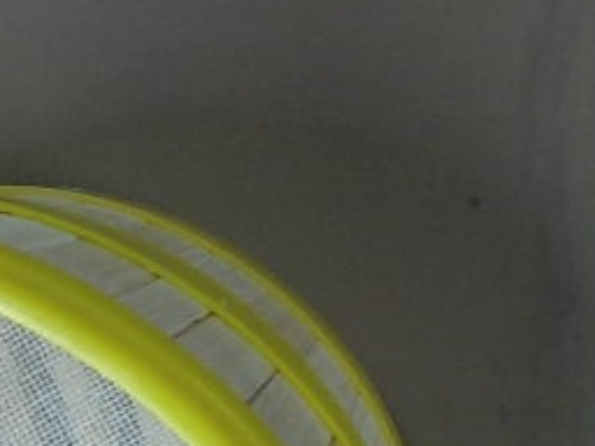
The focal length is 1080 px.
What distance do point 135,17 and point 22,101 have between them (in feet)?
0.12

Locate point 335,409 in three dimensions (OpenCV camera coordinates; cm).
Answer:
(0.8, 3.9, 22.5)

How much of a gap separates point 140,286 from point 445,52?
0.437 ft

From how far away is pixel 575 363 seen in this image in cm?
28.3

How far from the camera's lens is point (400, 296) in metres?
0.29

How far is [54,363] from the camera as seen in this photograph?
0.668ft

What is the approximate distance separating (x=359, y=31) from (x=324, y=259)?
60mm

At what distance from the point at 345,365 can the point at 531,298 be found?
0.05 metres

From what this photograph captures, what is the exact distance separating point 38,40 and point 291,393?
0.14m

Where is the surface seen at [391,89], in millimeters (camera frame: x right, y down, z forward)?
(25, -35, 286)

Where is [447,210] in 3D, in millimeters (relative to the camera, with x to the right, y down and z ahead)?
(40, -3, 285)

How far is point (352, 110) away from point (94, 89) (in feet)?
0.22

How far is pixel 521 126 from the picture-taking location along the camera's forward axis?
282mm

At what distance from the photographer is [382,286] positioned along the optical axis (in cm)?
28.8

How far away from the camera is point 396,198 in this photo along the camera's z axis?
0.29m

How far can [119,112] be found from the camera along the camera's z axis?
296 millimetres

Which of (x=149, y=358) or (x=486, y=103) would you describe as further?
(x=486, y=103)

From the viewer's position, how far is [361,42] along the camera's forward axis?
0.939 ft

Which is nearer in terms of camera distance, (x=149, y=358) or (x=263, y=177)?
(x=149, y=358)

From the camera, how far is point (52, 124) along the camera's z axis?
0.978 feet

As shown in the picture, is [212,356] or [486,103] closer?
[212,356]
